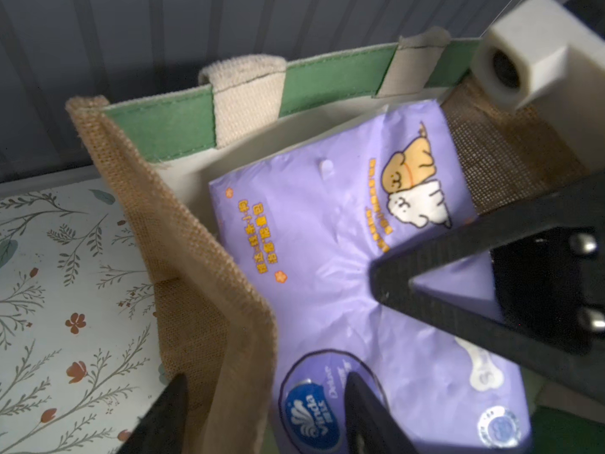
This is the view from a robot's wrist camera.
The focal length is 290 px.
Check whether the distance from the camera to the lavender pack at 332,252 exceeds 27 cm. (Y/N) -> N
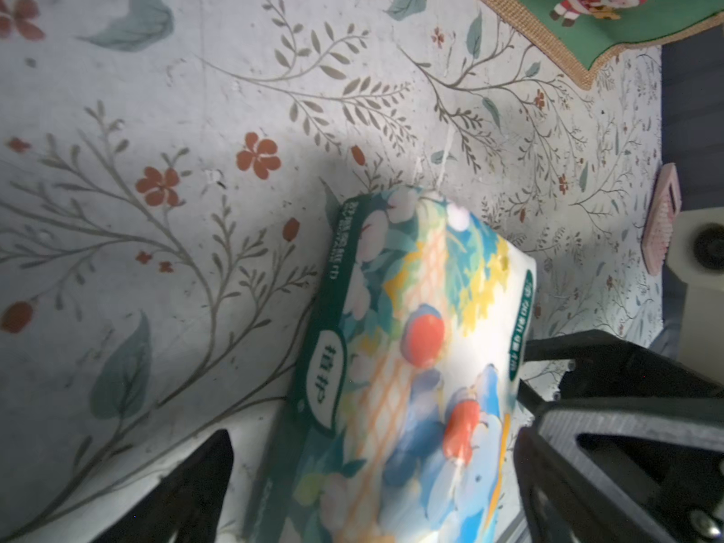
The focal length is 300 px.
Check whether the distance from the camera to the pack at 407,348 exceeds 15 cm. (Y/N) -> N
